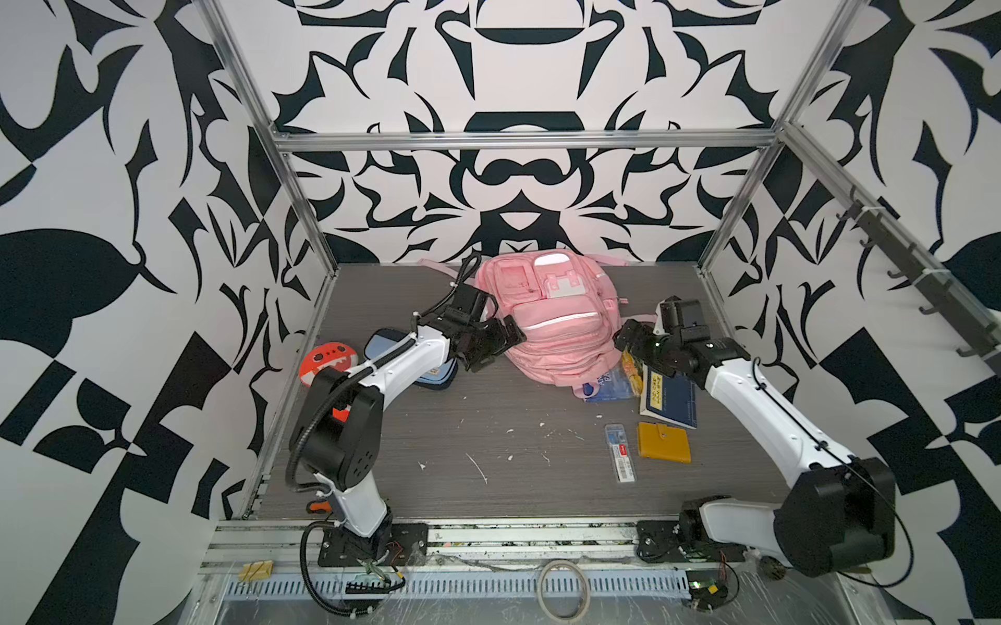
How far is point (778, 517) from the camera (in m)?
0.461
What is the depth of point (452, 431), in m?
0.912
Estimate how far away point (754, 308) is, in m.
1.018
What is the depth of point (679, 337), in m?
0.650
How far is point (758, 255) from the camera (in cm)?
105.7
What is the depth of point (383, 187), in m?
1.076
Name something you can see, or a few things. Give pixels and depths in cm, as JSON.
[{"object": "black hook rail", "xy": [912, 262], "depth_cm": 61.4}, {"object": "clear pen refill box", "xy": [619, 450], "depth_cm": 85.7}]
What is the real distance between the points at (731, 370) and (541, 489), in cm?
46.1
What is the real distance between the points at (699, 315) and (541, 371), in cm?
39.9
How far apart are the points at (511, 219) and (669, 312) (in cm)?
61.7
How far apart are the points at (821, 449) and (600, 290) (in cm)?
70.7
